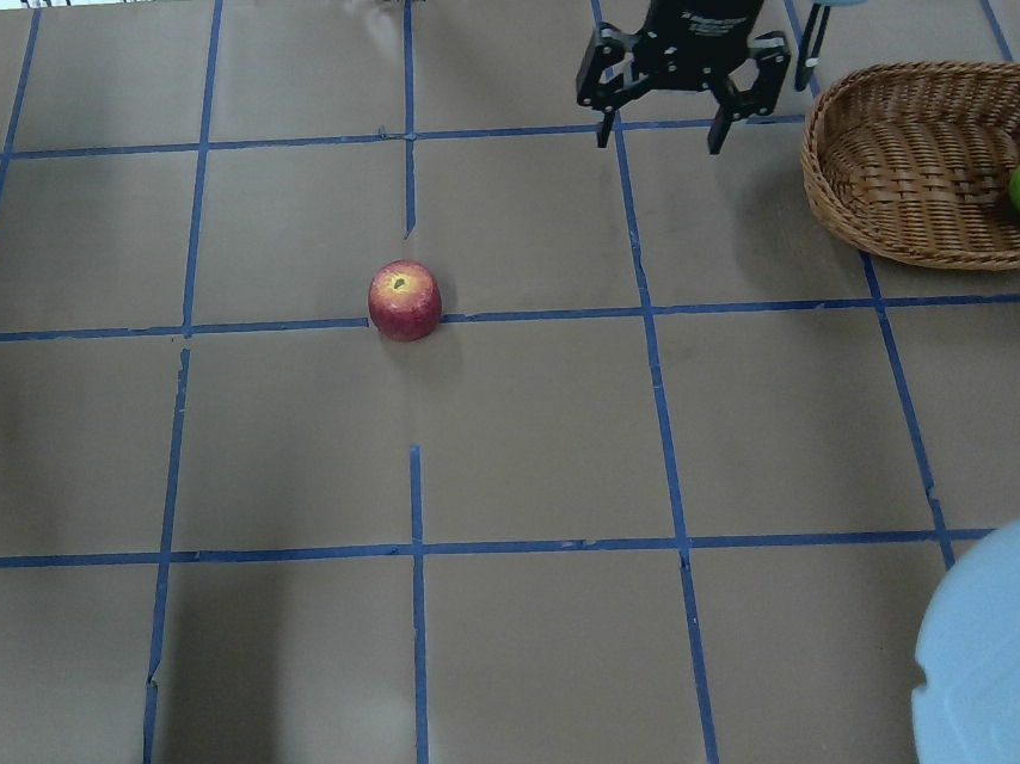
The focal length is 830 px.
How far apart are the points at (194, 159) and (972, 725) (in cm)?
91.2
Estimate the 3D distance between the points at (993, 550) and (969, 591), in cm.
1.5
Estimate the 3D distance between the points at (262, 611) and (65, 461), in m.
0.254
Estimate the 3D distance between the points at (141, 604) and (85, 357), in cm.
27.1
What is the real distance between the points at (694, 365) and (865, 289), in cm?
20.4
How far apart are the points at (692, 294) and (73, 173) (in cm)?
71.7
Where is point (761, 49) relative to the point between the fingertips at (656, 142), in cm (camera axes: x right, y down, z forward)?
4.9, -4.8, -8.8
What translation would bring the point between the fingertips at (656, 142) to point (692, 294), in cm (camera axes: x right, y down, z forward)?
9.4, 11.8, 17.9
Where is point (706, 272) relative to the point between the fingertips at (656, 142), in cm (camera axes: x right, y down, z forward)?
11.4, 9.5, 19.4
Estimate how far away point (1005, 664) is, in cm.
21.9
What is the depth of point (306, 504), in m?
0.806
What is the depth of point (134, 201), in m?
0.968
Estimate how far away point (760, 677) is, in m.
0.726
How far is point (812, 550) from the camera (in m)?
0.768
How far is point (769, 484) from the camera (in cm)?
79.6
